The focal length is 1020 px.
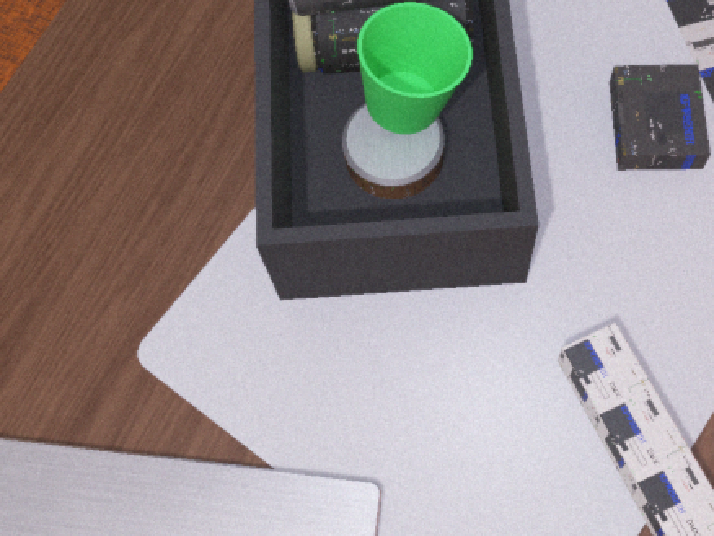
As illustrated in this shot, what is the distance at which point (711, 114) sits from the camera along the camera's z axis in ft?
2.847

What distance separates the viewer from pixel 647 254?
0.828m

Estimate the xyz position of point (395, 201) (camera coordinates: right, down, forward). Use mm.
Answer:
(32, -56, 859)

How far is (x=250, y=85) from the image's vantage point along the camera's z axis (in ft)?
2.995

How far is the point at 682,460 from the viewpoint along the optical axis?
2.405 feet

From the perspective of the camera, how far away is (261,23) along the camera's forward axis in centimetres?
79.2

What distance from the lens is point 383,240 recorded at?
0.728m

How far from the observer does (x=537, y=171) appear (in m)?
0.861

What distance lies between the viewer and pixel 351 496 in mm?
768

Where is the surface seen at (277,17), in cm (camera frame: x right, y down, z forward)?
(-6.7, -21.2, 85.2)

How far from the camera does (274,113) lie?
30.99 inches

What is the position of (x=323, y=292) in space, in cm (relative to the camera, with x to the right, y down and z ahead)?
(-2.7, 1.9, 82.6)

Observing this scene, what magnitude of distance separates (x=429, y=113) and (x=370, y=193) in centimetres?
9.3
